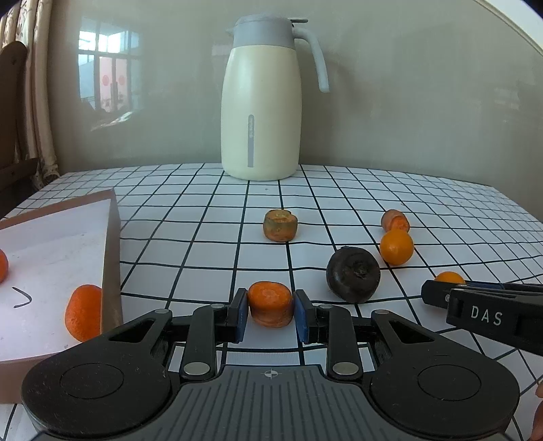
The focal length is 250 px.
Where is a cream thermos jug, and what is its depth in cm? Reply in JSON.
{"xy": [261, 104], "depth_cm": 33.0}
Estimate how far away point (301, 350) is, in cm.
14.6
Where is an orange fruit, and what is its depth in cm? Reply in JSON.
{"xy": [396, 247], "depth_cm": 20.7}
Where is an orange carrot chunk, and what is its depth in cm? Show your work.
Position in the image: (270, 299)
Edges: (270, 281), (270, 327)
Size in pixels = 327 - 281 = 46 px
True size ≈ 2.6 cm
Distance from the camera = focal length · true size / size in pixels = 250 · 2.6 / 46 = 14.1 cm
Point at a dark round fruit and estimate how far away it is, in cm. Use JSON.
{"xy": [353, 273], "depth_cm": 17.4}
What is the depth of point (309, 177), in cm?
41.9
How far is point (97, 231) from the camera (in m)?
0.242
